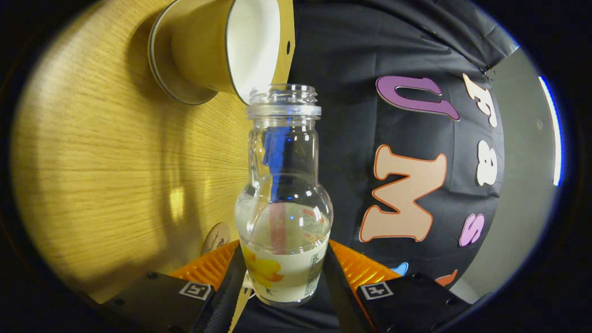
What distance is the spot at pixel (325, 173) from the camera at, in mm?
491
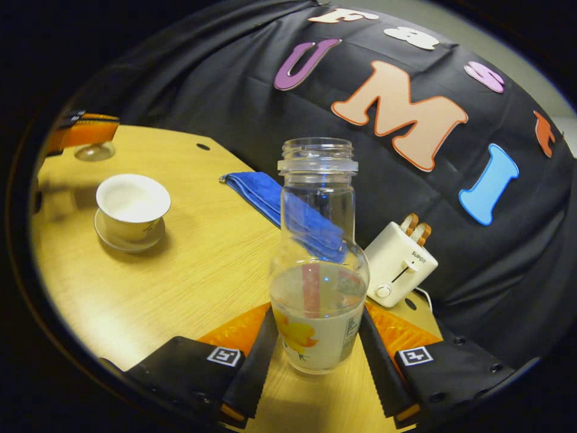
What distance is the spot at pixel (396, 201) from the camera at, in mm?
419
